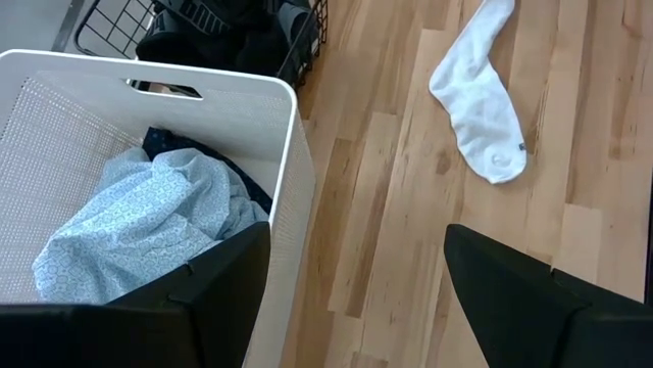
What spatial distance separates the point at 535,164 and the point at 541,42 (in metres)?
0.185

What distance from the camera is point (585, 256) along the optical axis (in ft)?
1.340

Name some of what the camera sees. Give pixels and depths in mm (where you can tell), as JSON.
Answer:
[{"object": "wooden table", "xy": [388, 204], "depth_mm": 451}, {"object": "white sock", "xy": [480, 92], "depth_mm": 449}, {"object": "dark navy cloth", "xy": [167, 142], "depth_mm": 406}, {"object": "white plastic tub", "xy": [291, 153], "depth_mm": 263}, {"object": "crumpled light blue patterned cloth", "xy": [143, 225], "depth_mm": 272}, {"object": "black wire basket", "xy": [305, 41]}]

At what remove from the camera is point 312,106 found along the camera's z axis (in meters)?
0.496

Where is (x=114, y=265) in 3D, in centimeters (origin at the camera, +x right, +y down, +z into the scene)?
(-18.1, 6.6, 27.8)

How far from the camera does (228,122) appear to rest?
0.361 m

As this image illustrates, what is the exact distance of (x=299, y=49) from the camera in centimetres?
42.2

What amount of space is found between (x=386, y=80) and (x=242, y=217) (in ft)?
0.941

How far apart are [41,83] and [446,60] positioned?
495 mm

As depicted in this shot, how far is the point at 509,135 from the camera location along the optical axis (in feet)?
1.425

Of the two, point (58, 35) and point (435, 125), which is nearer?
point (435, 125)

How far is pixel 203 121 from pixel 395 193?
26.0 cm

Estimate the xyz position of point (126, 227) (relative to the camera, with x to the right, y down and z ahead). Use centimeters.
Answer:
(-16.2, 3.2, 26.2)

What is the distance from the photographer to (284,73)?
41.0 cm

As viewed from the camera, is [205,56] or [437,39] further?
[437,39]

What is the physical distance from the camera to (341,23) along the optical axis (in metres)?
0.521

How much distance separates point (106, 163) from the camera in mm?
385

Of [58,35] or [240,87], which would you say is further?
[58,35]
